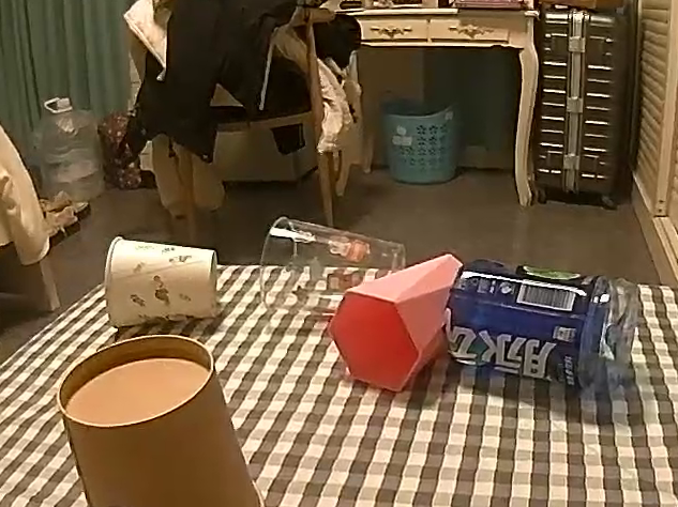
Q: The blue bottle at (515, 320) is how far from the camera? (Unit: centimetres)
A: 39 cm
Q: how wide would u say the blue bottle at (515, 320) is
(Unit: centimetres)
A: 7 cm
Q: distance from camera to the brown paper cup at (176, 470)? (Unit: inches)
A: 10 in
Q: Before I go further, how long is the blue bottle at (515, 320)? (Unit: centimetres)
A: 11 cm
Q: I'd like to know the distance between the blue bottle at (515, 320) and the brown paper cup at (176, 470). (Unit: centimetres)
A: 21 cm
